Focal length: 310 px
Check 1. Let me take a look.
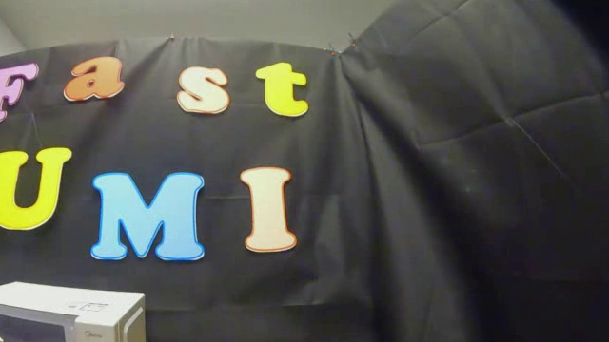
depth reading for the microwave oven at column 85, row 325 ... 13.9 inches
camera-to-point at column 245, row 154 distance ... 39.5 inches
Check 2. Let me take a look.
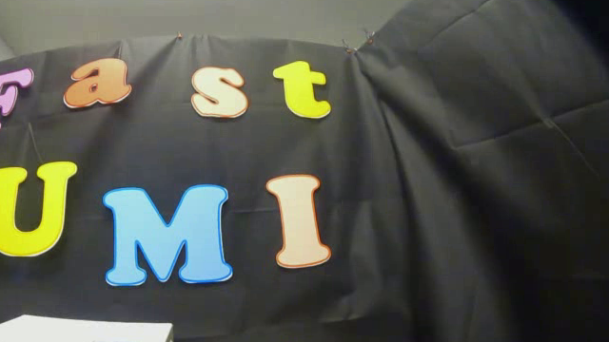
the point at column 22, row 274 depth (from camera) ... 20.2 inches
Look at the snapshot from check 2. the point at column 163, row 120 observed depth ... 33.8 inches
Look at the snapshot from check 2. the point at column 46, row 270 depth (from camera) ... 21.7 inches
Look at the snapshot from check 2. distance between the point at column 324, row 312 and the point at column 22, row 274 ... 35.6 inches
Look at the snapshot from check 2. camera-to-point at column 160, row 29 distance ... 85.7 inches
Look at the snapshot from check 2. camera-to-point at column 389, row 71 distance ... 43.2 inches
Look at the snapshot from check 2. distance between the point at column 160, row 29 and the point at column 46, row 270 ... 95.0 inches
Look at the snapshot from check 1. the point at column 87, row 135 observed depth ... 32.2 inches
